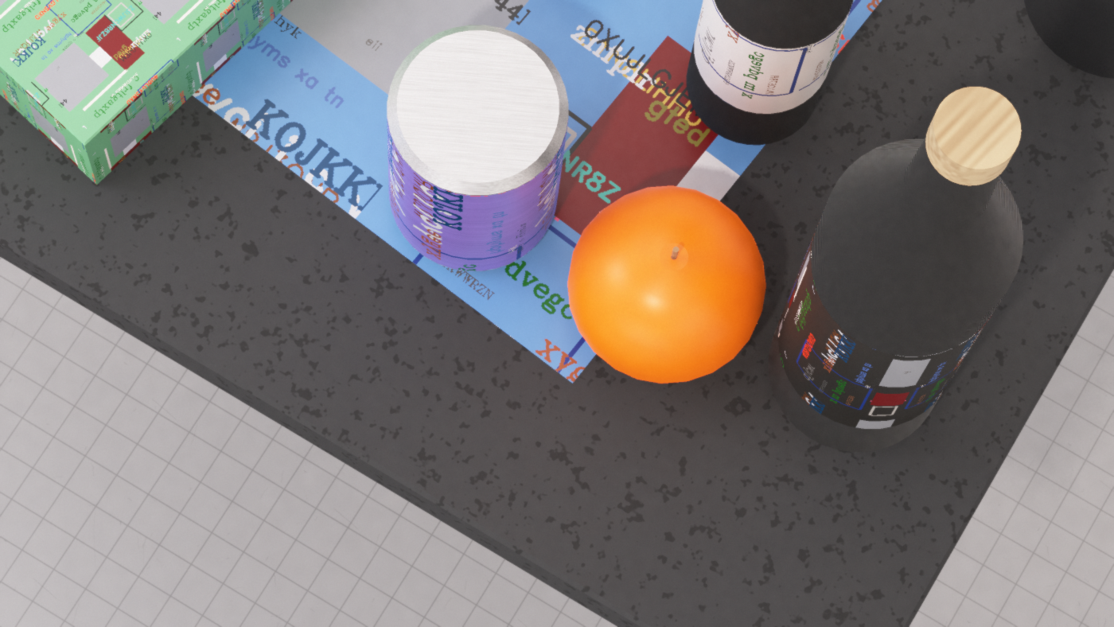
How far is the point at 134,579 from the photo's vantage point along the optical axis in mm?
2147

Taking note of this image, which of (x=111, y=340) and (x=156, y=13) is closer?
(x=156, y=13)

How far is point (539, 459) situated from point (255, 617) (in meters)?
0.878

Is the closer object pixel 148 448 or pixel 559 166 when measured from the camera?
pixel 559 166

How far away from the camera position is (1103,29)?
1319 mm

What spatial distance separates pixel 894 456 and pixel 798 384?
71mm

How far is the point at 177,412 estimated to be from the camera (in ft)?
7.163

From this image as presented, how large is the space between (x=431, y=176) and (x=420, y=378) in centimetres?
12.1

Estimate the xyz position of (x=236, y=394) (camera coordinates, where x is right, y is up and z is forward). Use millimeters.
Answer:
(-140, -35, 1325)

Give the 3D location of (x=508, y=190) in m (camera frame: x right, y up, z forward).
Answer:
(-0.019, 0.050, 1.225)

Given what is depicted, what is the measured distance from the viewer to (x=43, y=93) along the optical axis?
4.215ft

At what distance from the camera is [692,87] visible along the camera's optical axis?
1.338m

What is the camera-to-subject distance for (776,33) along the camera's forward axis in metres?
1.223

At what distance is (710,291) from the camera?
4.102 feet

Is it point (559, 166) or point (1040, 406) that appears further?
point (1040, 406)

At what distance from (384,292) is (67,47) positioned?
0.172 m

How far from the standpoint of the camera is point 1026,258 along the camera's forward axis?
1.339 m
